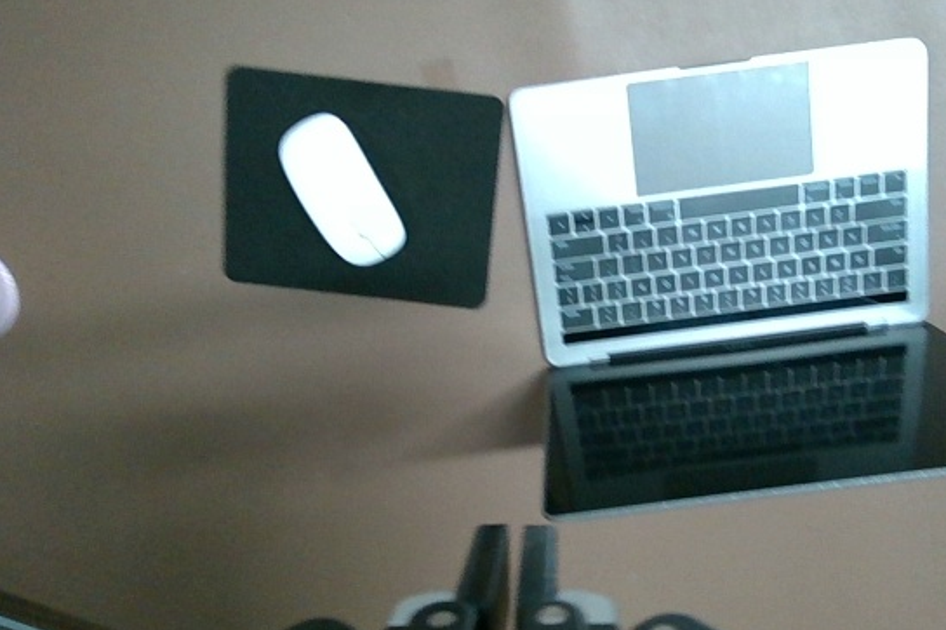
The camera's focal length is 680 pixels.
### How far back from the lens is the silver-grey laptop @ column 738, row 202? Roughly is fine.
The depth is 51 cm.

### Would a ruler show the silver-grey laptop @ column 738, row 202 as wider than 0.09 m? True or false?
true

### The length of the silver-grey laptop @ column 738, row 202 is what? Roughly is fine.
It measures roughly 30 cm.

